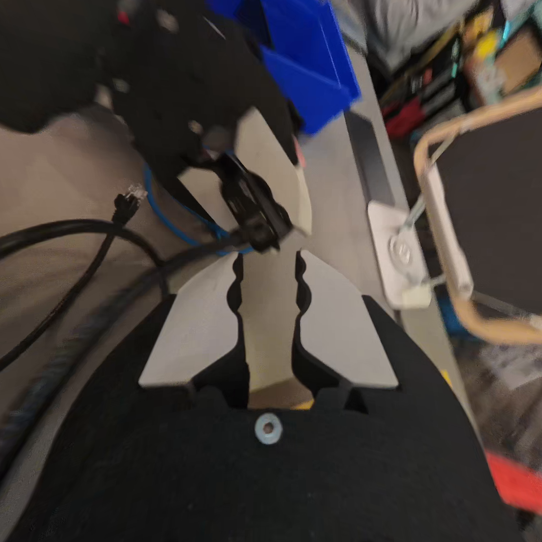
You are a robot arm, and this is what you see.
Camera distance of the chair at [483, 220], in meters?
0.317m
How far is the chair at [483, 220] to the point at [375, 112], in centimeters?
48.8cm
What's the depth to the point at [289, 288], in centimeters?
32.2cm
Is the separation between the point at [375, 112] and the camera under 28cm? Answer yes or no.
no
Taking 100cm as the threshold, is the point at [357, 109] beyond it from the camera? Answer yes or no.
no
